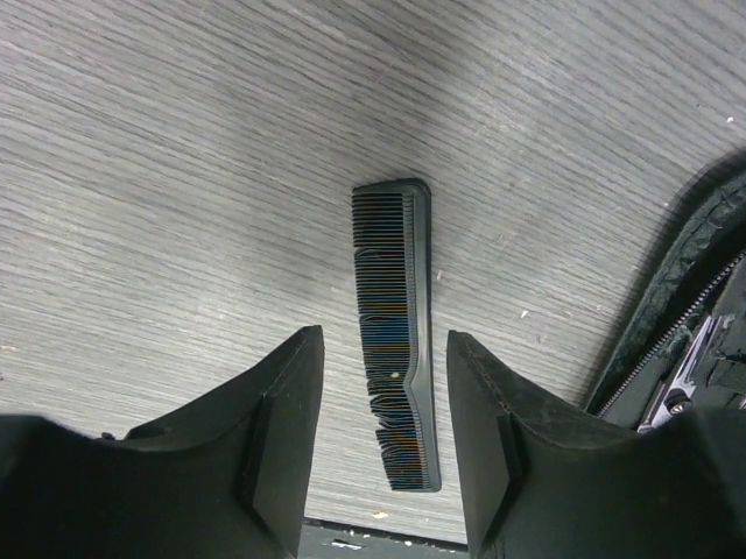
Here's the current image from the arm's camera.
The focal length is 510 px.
(1) Is the target, the zip, left or right of where the fingers are?
(a) right
(b) left
Solution: a
(2) Side offset from my fingertips to the long black comb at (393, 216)?
Solution: right by 4 millimetres
(3) How far forward of the tool tip is the long black comb, along the tool axis?
Solution: 19 millimetres
(4) From the tips of the fingers, how far forward along the approach axis is the zip?
Solution: 7 millimetres
